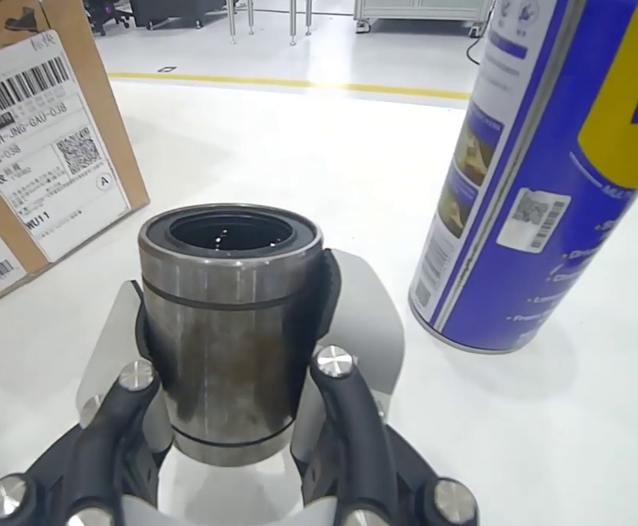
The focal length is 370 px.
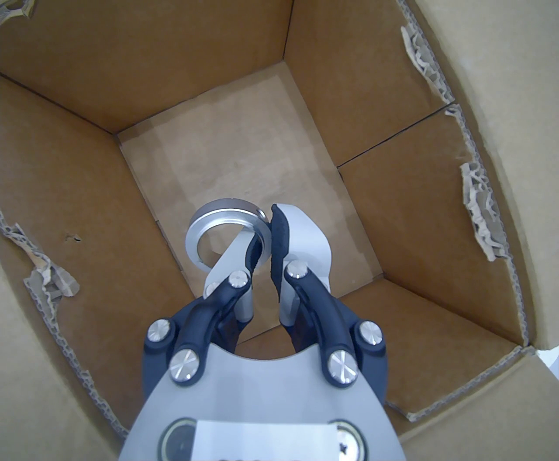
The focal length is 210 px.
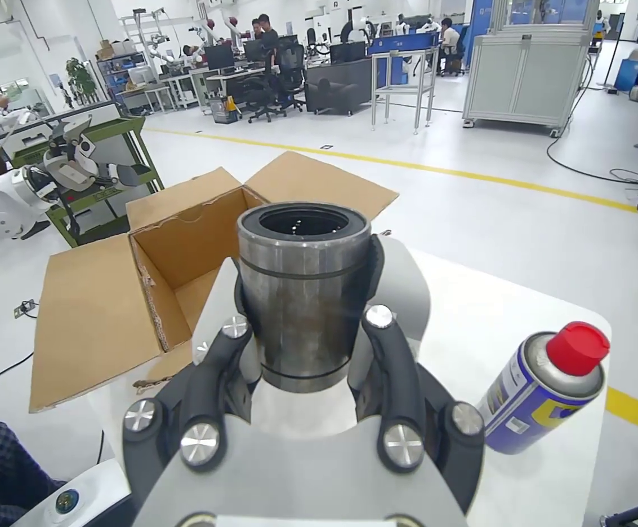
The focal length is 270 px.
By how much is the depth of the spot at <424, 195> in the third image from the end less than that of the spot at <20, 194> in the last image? 93 millimeters
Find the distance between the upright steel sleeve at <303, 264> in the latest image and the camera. 93 millimeters
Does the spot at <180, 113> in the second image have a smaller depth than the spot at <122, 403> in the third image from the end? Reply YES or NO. NO
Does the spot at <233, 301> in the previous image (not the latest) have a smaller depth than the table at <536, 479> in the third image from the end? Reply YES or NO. YES
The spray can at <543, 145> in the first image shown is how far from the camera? 130 millimeters
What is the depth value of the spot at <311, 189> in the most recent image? 451 millimeters
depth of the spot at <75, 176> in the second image 150 millimeters
